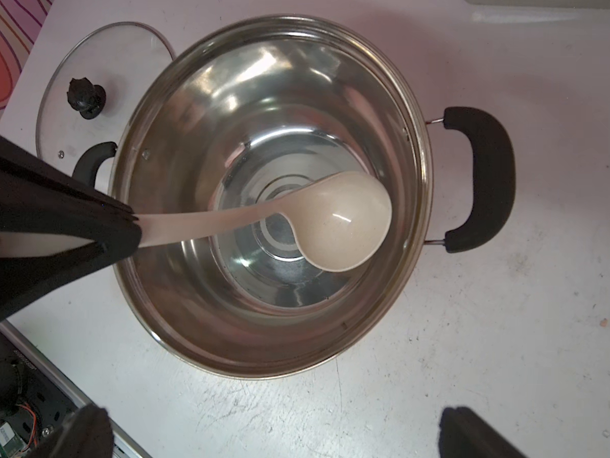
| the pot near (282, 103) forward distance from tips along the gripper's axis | 0.304m |
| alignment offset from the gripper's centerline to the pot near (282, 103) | left by 0.001m, up by 0.041m |
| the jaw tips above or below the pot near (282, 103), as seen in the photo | below |
